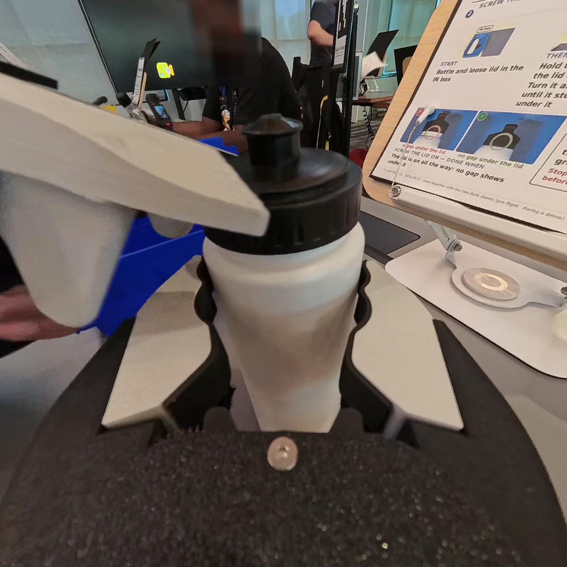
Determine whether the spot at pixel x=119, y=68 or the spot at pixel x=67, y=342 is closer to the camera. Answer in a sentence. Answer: It's the spot at pixel x=67, y=342.
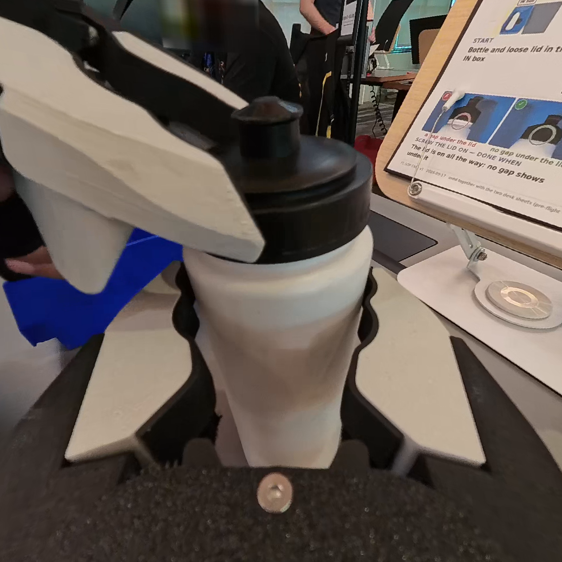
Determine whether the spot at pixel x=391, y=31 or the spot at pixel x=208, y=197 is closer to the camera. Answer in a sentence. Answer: It's the spot at pixel x=208, y=197.
